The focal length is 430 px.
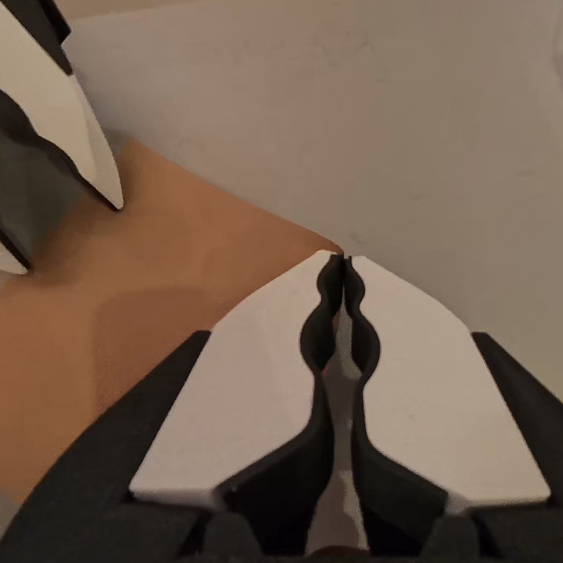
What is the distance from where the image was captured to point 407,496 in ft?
0.21

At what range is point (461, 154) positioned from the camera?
0.685 ft

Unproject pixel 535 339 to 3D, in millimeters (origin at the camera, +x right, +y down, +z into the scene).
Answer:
(117, 27, 179)

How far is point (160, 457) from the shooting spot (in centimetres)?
7.1

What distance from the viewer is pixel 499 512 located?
0.06m

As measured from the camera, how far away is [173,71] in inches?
9.42

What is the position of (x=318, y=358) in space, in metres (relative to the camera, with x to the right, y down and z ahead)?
(0.010, 0.020, 0.106)

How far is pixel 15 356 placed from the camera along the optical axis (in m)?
0.20

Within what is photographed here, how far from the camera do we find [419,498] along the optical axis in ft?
0.21

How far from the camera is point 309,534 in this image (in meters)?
0.17

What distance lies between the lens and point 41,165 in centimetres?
23.0

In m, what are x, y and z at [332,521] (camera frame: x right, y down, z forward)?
(0.022, 0.098, 0.170)
